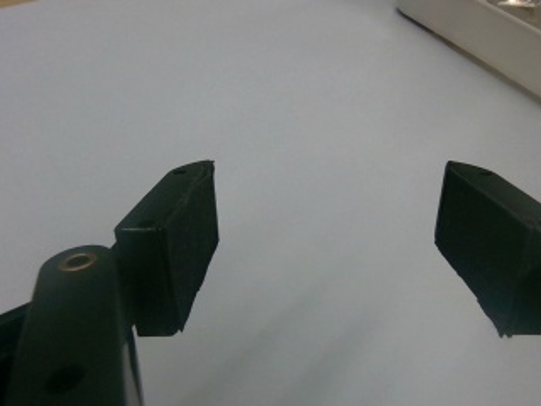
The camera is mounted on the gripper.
[request] How far from the camera would you say point (399, 252) is?
[reply] approximately 8.1 inches
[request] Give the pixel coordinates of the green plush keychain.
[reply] I can't tell, because I don't see any green plush keychain.
